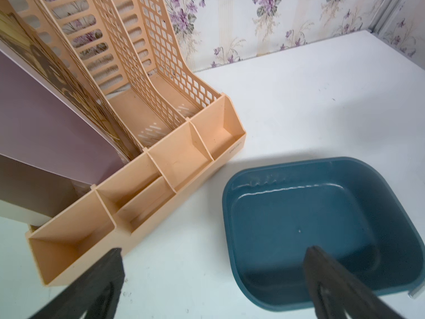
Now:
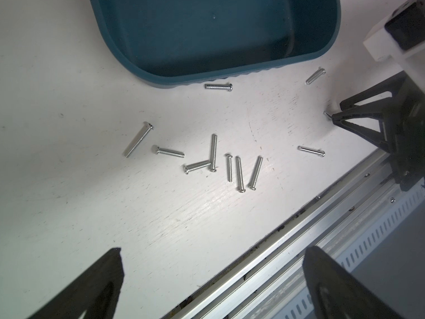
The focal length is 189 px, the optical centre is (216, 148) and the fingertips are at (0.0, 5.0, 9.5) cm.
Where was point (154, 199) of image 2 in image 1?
out of view
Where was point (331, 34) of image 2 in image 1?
[421, 259]
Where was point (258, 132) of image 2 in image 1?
out of view
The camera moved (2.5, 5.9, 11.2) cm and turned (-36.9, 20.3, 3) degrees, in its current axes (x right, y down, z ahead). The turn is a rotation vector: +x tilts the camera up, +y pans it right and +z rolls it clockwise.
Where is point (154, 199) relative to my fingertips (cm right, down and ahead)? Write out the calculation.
In image 1: out of view, so can't triangulate
Depth by eye ≈ 21.9 cm
Right of the camera ≈ -7.1 cm
Down from the camera ≈ 5.5 cm
Offset = (right, down, depth) − fingertips = (-7.1, 5.5, 21.9) − (0.0, 5.0, 9.5) = (-7.1, 0.5, 12.4) cm
If I closed now, would that point be between the fingertips? no
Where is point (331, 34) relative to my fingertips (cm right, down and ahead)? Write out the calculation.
In image 1: (421, 259)
Lens distortion: small, but non-square pixels can throw off triangulation
Depth by eye ≈ 21.1 cm
Right of the camera ≈ 12.9 cm
Down from the camera ≈ -11.9 cm
Offset = (right, down, depth) − fingertips = (12.9, -11.9, 21.1) − (0.0, 5.0, 9.5) = (12.9, -16.9, 11.6) cm
If I closed now, would that point be between the fingertips? no
